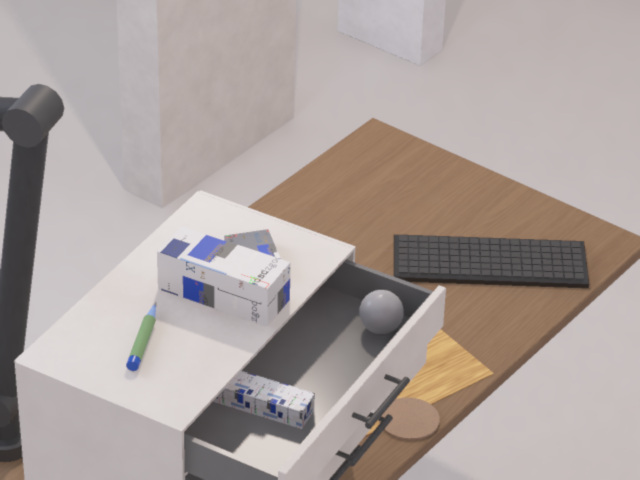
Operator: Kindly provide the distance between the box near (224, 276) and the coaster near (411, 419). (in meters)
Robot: ~0.62 m
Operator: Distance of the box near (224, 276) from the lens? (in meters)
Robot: ~3.02 m
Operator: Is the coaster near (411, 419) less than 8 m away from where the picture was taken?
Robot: yes
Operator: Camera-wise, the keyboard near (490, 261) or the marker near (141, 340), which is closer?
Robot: the marker
